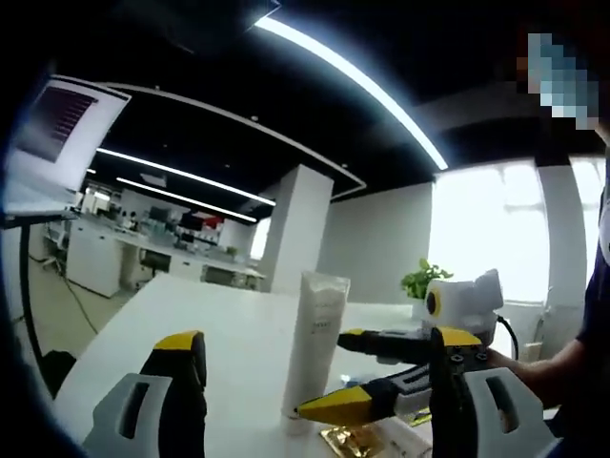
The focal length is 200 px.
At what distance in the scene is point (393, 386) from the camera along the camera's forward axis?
9.8cm

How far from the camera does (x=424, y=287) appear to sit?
1010mm

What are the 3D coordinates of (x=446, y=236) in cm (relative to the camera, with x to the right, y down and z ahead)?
(177.9, -4.7, 228.5)

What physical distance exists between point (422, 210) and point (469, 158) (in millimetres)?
1169

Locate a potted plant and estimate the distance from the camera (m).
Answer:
[423, 279], 1.058 m

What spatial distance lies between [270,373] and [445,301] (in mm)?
286

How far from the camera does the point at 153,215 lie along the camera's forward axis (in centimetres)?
360.4

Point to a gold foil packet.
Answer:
(358, 438)

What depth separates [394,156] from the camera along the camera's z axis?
108.15 inches

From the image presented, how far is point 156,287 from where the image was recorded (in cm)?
52.2

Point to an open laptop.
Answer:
(57, 133)

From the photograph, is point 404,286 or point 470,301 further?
point 404,286

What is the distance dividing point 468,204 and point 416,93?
1.558 metres

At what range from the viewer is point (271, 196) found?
4.417 meters

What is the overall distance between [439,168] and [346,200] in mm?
1997

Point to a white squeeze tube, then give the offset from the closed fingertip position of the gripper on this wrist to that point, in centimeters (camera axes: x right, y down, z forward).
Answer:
(320, 315), offset (0.9, 1.5, 4.1)

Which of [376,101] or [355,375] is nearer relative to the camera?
[355,375]

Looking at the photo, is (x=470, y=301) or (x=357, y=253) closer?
(x=470, y=301)

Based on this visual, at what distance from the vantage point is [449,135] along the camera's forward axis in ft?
6.435

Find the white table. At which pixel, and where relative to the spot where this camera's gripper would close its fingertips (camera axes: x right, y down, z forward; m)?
(218, 335), offset (-0.204, 0.157, 0.244)

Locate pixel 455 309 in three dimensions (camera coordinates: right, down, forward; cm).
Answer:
(11.8, 5.8, 13.1)

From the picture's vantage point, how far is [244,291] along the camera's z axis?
95.7 cm
